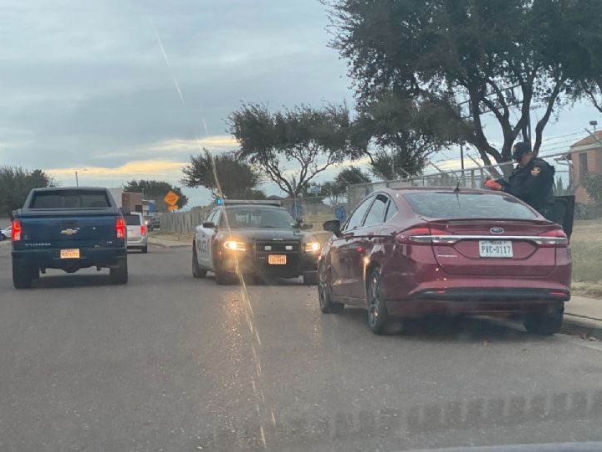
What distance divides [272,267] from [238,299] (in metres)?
2.62

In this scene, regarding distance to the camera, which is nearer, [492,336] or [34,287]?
[492,336]

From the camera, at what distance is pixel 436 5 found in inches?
1028

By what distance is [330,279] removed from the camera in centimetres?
1082

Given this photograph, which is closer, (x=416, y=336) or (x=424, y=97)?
(x=416, y=336)

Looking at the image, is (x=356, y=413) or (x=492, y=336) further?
(x=492, y=336)

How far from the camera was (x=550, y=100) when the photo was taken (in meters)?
30.5

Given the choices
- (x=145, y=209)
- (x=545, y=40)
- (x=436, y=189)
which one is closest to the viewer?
(x=436, y=189)

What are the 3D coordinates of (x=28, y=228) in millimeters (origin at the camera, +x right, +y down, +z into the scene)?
(-4780, 51, 15535)

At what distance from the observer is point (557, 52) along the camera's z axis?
27658 mm

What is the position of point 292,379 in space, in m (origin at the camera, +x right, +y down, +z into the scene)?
(-0.07, 1.19, 6.84)

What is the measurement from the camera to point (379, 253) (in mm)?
8910

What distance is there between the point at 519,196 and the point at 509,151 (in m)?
21.4

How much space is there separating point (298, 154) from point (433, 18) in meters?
27.9

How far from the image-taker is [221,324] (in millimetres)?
10185

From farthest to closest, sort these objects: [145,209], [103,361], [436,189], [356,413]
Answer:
[145,209] > [436,189] > [103,361] > [356,413]

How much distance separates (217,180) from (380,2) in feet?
132

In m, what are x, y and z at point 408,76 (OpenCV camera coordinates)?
(3.50, -4.86, 28.71)

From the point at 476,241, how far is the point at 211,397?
127 inches

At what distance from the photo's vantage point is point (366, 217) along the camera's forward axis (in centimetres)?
1022

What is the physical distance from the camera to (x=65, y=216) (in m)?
15.7

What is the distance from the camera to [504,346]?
829cm

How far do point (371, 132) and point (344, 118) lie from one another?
41.0ft
